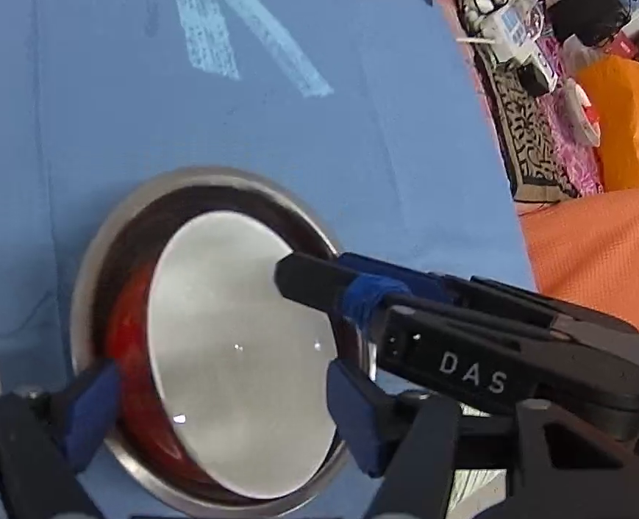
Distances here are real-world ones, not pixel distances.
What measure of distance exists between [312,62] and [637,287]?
73.7 cm

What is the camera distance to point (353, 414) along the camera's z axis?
12.3 centimetres

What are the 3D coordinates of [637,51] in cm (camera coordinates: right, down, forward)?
(111.6, -68.0, 155.0)

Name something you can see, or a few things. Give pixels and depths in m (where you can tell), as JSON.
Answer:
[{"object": "blue tablecloth", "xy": [73, 40], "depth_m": 0.244}, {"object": "white plate", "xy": [236, 334]}, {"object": "steel bowl", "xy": [103, 261], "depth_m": 0.175}]

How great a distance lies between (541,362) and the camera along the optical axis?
0.140 m

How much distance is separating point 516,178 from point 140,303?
2.343 ft

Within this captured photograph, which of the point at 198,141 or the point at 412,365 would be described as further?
the point at 198,141

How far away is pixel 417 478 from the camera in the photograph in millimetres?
74

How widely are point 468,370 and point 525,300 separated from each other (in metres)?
0.109

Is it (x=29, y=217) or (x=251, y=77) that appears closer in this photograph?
(x=29, y=217)

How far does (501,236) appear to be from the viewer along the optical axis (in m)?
0.496

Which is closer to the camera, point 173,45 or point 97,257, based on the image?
point 97,257

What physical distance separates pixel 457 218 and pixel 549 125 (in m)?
0.667

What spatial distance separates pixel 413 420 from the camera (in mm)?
104

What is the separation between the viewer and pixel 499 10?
35.33 inches

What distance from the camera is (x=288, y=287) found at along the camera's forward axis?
0.199m

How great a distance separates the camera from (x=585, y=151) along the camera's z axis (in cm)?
111.0

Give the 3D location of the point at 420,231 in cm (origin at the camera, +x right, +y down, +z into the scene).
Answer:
(7.5, -2.0, 40.2)
